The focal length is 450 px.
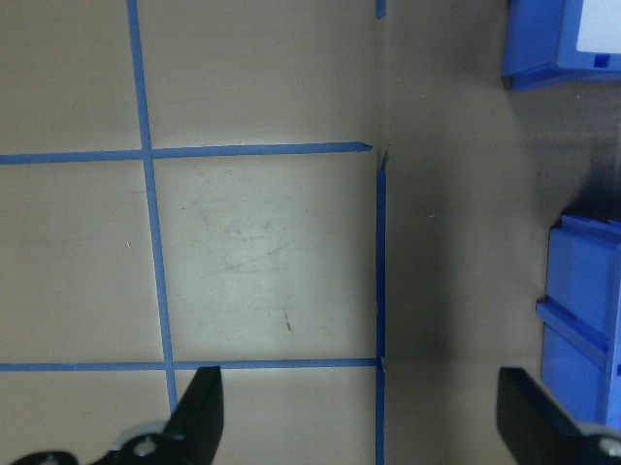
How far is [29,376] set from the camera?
52.1 cm

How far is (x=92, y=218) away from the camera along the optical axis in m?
0.480

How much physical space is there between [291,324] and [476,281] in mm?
206

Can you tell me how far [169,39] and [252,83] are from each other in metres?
0.091

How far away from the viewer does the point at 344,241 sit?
477 millimetres

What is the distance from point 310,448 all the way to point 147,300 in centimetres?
25.6

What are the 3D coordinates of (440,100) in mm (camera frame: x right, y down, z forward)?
(124, -132, 445)

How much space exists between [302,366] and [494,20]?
409 millimetres

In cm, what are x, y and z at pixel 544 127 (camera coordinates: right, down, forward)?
(23.0, -10.6, 44.8)

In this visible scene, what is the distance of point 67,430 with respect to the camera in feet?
1.752

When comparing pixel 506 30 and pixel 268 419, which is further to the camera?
pixel 268 419

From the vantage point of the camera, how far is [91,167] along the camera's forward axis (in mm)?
468

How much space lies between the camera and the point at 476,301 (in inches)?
19.17

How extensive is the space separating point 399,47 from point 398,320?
0.282 metres

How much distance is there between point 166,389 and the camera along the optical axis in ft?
1.703

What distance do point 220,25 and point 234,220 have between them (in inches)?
7.60

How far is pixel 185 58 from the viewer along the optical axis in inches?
17.48

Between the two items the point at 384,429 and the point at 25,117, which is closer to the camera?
the point at 25,117

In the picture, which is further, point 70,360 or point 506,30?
point 70,360

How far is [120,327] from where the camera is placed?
50.5cm

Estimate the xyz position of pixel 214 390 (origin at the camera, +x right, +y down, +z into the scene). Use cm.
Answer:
(-3.0, 4.7, 13.3)
